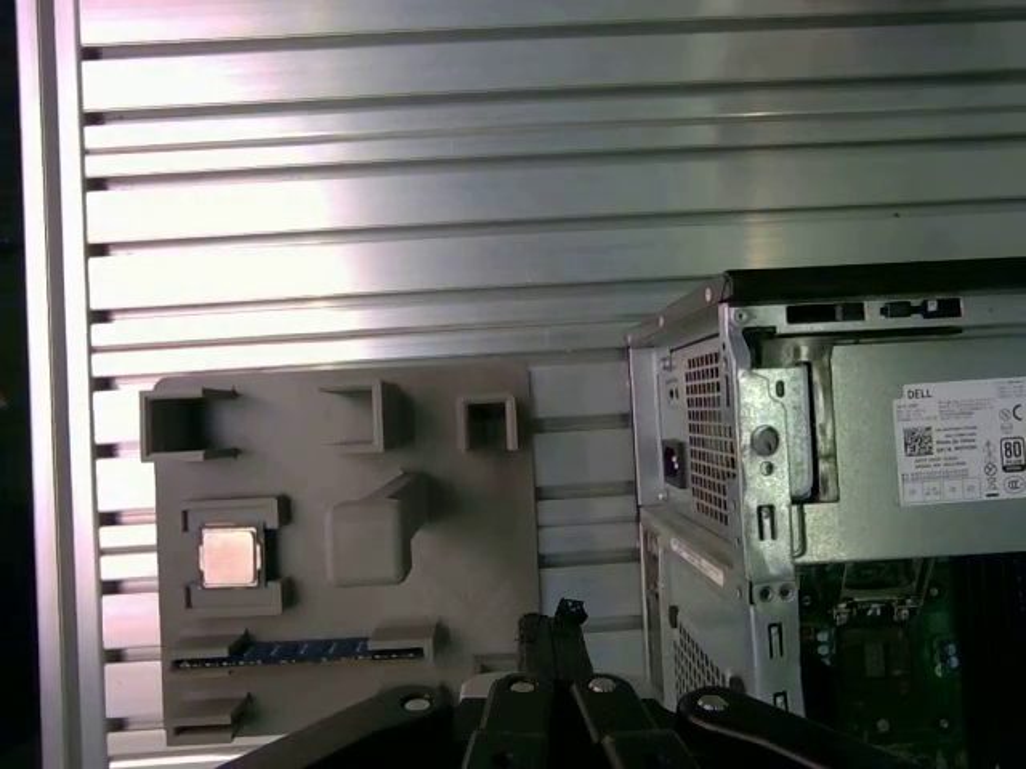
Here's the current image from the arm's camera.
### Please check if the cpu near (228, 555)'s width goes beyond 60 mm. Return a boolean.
false

